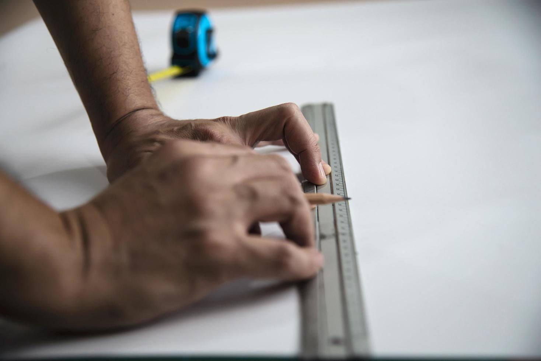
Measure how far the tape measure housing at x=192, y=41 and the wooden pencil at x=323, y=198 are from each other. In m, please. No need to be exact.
0.33 meters
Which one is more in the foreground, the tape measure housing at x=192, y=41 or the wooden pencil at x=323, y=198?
The wooden pencil
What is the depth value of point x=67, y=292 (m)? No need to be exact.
0.36 meters
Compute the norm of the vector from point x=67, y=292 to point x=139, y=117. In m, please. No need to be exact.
0.20 meters
